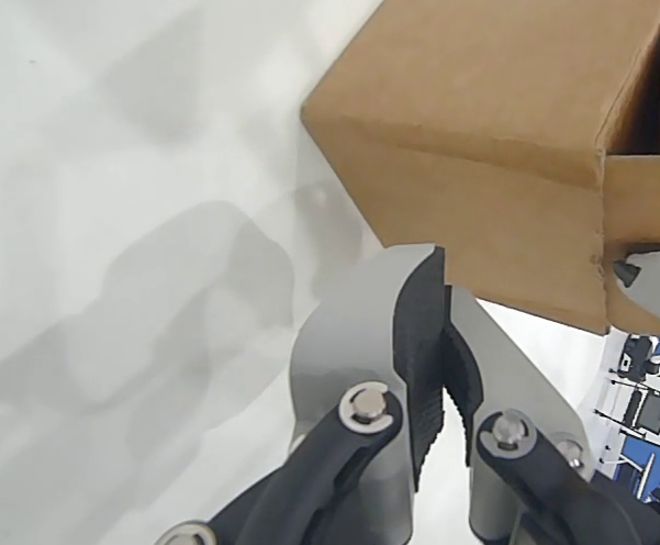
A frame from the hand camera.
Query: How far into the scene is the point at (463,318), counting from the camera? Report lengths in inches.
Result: 4.3
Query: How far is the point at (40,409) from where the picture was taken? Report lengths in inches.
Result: 4.3
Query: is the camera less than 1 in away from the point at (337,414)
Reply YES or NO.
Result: NO.
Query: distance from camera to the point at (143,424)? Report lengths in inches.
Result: 5.0
